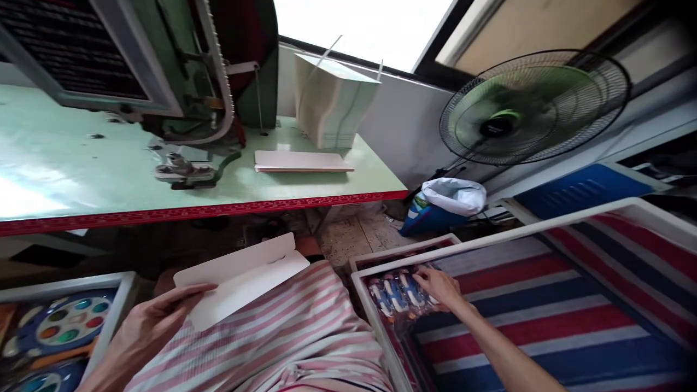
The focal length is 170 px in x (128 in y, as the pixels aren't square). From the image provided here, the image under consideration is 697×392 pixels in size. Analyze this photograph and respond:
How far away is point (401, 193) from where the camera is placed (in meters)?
0.52

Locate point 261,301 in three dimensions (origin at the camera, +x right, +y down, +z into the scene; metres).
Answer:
(-0.219, 0.348, 0.412)

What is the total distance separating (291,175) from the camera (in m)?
0.42

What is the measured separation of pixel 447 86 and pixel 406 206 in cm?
97.9

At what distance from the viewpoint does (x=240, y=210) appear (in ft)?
1.10

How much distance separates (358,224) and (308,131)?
37.61 inches

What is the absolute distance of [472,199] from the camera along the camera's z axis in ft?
3.55

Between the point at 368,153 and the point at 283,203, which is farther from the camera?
the point at 368,153

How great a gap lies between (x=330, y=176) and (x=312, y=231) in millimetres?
706

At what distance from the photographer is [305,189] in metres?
0.40

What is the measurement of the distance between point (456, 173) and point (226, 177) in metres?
1.74

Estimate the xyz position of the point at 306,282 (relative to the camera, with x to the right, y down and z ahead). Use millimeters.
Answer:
(-117, 315, 460)

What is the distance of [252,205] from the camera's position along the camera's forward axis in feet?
1.11

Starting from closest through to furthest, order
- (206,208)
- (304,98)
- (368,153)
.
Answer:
1. (206,208)
2. (304,98)
3. (368,153)

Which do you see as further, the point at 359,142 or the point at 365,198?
the point at 359,142

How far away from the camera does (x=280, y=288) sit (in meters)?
0.45

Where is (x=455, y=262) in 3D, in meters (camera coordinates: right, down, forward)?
(0.513, 0.427, 0.862)

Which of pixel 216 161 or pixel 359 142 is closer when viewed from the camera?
pixel 216 161

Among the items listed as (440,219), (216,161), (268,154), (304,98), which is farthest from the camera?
(440,219)

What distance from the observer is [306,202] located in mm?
391

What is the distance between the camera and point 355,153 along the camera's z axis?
1.929 feet

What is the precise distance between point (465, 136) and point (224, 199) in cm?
99.3

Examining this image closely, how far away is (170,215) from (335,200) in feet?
1.04
